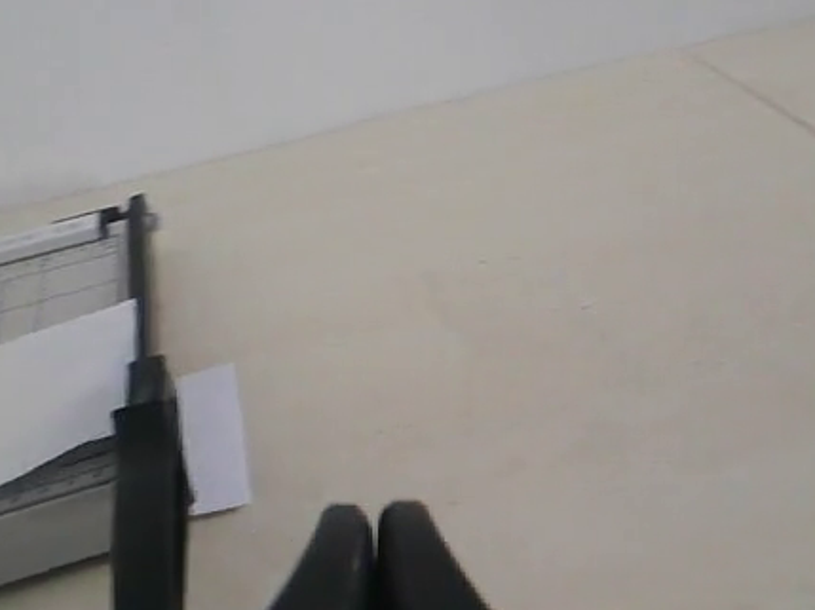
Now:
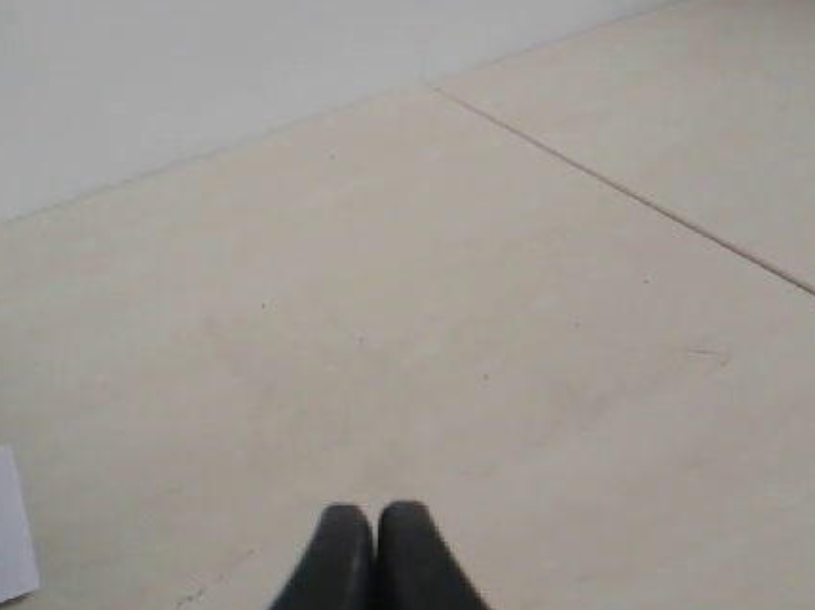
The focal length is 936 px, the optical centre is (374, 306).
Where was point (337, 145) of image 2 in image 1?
[573, 104]
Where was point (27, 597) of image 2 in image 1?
[239, 510]
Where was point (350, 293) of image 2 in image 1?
[575, 260]
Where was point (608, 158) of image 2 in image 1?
out of view
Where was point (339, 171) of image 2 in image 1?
[573, 132]
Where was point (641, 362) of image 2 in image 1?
out of view
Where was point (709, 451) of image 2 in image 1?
out of view
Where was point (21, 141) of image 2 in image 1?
[266, 75]
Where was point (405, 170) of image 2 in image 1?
[645, 137]
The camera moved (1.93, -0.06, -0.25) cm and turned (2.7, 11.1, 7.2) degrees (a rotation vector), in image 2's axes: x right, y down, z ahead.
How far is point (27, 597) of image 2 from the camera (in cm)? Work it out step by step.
Same point in image 1: (239, 510)
Lens distortion: small
Without the rotation = (239, 510) rotated by (-2.7, -11.1, -7.2) degrees = (75, 595)
Disparity in x = 75 - 27 = 48 px
Pixels from centre = 75 - 374 = -299 px
Depth = (focal length * move right - pixels from centre * move ahead) / disparity = (936 * 1.93 - (-299) * (-0.25)) / 48 = (1806.48 - 74.75) / 48 = 1731.73 / 48 = 36.1 cm
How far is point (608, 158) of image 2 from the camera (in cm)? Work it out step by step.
Same point in image 1: out of view, so can't triangulate
Depth by eye ≈ 59.2 cm
